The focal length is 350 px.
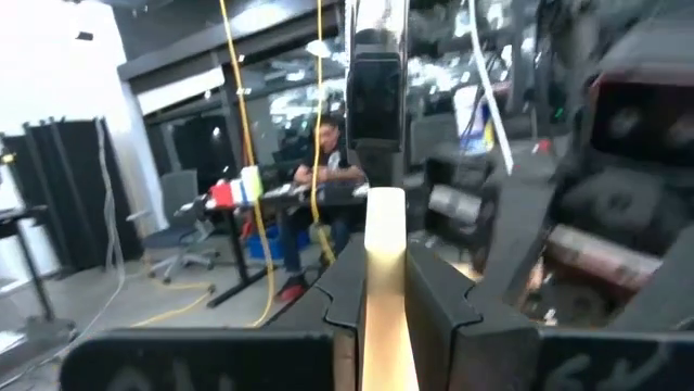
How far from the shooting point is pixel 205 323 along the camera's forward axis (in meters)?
2.302

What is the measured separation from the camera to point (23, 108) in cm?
329.9

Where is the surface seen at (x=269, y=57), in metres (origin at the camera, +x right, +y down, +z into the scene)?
(-0.848, -1.487, 3.670)

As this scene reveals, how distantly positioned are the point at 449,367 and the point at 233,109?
4.038 metres

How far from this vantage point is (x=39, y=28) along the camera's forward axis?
11.298 feet

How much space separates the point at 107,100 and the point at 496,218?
4776mm

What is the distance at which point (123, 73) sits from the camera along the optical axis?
402.4cm

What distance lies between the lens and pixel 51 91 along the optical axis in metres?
3.480

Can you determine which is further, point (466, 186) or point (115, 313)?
point (115, 313)

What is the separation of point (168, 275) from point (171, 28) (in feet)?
8.509

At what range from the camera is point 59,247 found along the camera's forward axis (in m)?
3.580

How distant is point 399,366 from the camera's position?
9.1 centimetres

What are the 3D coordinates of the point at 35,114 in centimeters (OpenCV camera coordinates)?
(-305.0, -81.4, 335.9)

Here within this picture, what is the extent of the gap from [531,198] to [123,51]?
16.421 ft

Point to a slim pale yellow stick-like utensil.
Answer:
(384, 293)

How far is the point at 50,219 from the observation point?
11.450ft

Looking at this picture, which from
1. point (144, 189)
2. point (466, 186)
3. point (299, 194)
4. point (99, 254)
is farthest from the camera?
point (144, 189)

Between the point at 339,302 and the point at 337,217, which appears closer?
the point at 339,302
